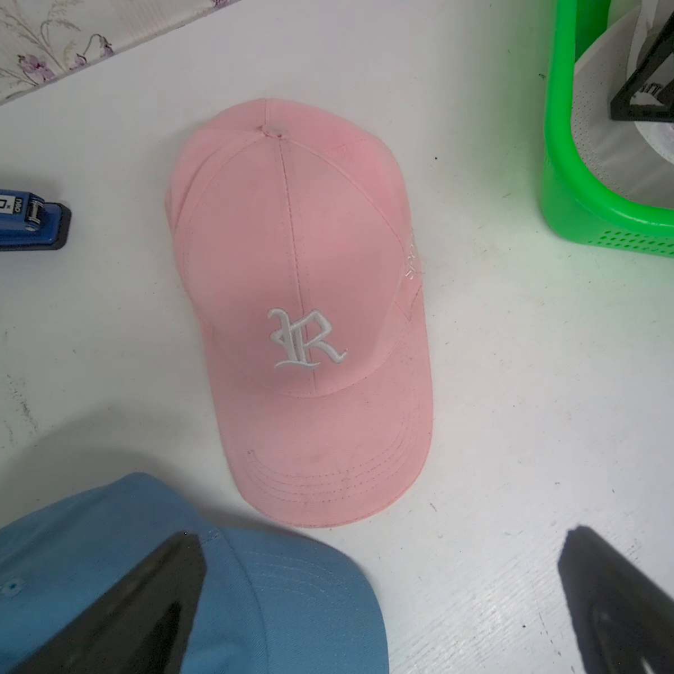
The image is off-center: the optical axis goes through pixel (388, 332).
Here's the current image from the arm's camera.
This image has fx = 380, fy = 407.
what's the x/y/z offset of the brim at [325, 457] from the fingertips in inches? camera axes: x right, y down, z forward [-1.5, 1.0, 5.8]
